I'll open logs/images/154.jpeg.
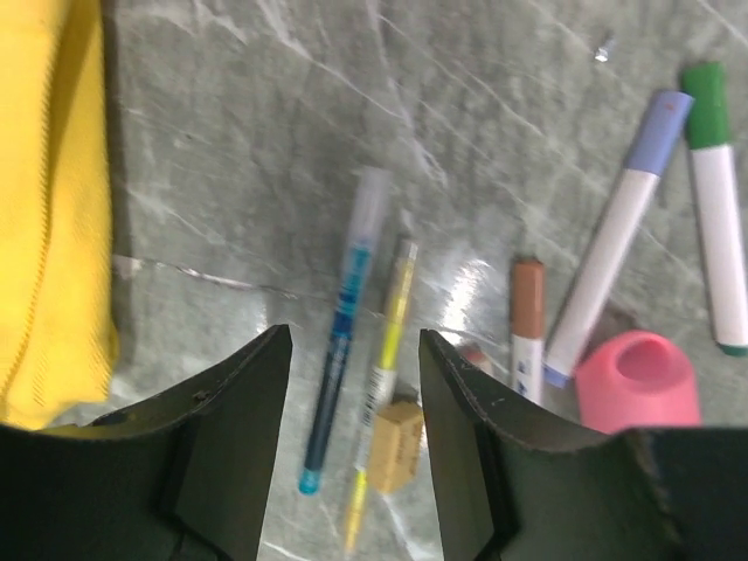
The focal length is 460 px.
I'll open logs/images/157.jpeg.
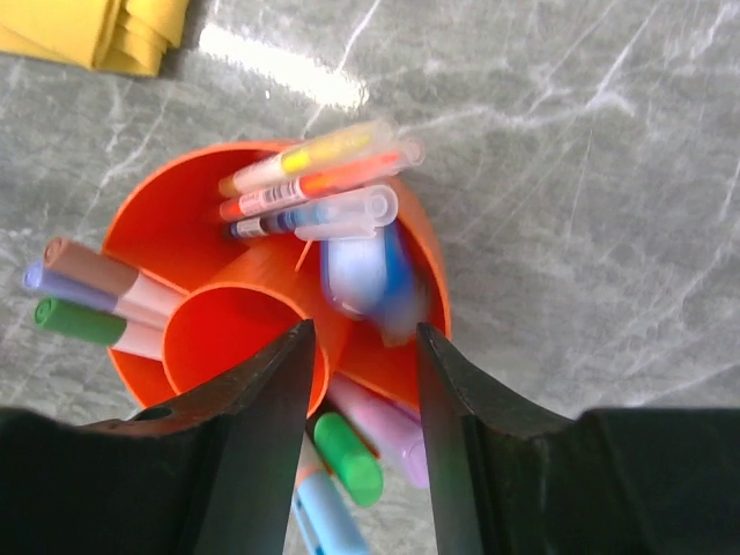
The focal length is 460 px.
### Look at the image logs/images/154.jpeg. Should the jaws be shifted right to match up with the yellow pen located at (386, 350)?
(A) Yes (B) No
A

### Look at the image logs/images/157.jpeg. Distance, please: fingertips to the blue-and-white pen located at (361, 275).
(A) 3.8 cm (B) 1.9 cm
B

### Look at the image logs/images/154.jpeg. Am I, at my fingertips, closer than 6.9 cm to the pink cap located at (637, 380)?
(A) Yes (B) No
B

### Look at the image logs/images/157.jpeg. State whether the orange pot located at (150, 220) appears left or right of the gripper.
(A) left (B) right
A

